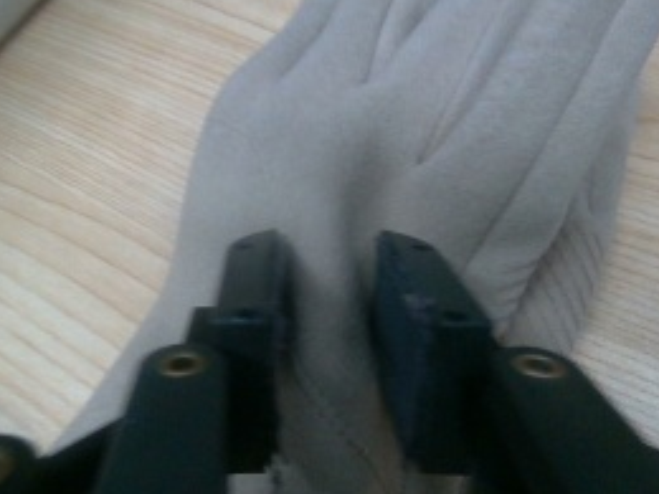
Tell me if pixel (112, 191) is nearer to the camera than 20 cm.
Yes
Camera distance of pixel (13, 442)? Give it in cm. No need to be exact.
Close to 6 cm.
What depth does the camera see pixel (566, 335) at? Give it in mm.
Pixel (566, 335) sits about 106 mm away.
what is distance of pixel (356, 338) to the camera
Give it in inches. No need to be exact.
It's 4 in away.
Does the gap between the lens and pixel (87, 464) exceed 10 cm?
No
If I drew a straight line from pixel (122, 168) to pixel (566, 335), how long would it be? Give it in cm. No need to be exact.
I'd say 13 cm.
